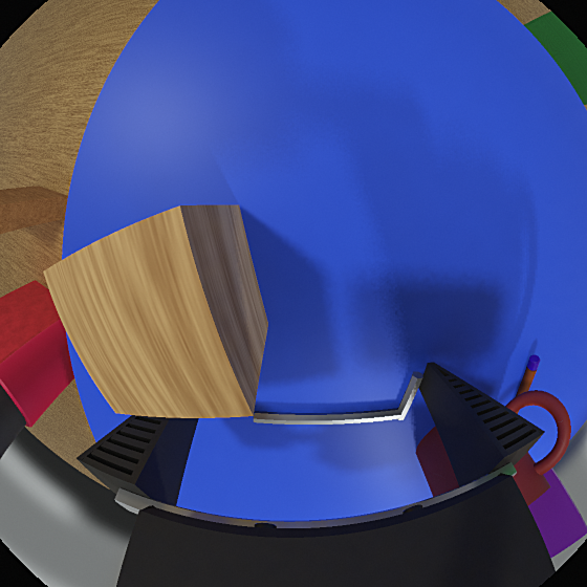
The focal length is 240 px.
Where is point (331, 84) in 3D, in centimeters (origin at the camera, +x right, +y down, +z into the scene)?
(1.4, -7.5, 6.1)

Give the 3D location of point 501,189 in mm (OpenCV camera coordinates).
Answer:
(96, -48, 72)

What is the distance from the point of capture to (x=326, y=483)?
0.484 ft

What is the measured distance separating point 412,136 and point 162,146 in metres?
0.09

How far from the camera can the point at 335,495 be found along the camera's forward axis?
0.522 ft

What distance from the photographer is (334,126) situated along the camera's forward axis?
0.222 ft

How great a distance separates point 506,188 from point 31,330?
143.9 cm

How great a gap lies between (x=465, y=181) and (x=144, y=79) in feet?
0.46

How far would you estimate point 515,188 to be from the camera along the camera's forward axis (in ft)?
0.23

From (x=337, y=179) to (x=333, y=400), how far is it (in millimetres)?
100

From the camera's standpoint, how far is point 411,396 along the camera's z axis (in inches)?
4.10

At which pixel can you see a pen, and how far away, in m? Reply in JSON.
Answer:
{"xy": [528, 374], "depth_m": 0.107}

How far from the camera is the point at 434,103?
61mm

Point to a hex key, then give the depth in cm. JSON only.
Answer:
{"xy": [345, 415], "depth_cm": 11.0}

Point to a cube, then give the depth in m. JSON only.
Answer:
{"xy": [168, 314], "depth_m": 0.041}

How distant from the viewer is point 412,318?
94mm

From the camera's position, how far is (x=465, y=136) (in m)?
0.07

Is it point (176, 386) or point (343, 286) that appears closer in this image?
point (176, 386)

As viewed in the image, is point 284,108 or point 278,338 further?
point 278,338
